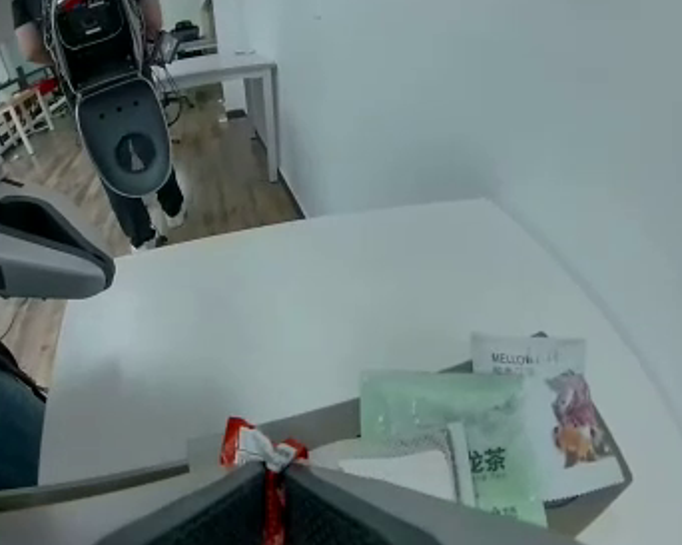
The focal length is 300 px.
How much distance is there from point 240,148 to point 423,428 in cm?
280.5

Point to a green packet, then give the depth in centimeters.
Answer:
(439,404), 14.6 centimeters

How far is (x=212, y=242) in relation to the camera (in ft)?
1.097

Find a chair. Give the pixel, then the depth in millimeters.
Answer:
[130,130], 194 millimeters

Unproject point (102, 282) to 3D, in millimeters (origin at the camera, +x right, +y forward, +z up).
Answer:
(-135, 140, -2)

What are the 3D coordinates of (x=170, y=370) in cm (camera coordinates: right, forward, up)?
(-14.1, 21.6, -8.0)

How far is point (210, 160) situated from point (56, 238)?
2.551m

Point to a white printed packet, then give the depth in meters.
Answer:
(553, 392), 0.152 meters

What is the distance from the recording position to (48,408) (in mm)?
166

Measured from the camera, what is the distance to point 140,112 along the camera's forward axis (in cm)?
19.5

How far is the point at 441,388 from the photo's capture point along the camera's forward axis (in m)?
0.152

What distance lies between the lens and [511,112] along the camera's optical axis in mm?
414

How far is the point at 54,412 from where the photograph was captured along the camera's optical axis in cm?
16.6

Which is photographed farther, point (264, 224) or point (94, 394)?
point (264, 224)

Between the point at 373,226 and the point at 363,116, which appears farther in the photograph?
the point at 363,116

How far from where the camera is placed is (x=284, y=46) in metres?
1.331

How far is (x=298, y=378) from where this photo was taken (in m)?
0.227

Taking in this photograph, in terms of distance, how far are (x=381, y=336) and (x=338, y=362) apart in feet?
0.160

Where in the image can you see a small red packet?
(256,454)

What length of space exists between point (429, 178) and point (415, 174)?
0.050m

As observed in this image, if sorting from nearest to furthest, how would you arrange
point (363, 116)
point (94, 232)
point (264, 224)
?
1. point (94, 232)
2. point (363, 116)
3. point (264, 224)
